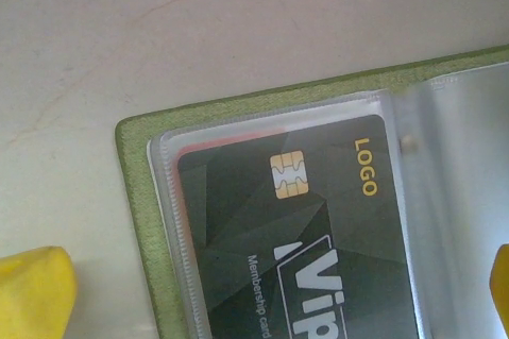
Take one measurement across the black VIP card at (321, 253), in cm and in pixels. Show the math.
Actual size ≈ 5.4 cm
Opposite edges: (200, 276), (402, 239)
Apparent size = √((402 - 200)² + (276 - 239)²) = 205 px
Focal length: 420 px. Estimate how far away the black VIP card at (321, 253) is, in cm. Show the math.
Depth = focal length × actual size / apparent size = 420 × 5.4 / 205 = 11.1 cm
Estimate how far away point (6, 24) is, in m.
0.101
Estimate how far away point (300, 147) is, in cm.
10.5
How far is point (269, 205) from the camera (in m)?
0.104
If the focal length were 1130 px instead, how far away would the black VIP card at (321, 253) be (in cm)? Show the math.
Depth = focal length × actual size / apparent size = 1130 × 5.4 / 205 = 29.8 cm
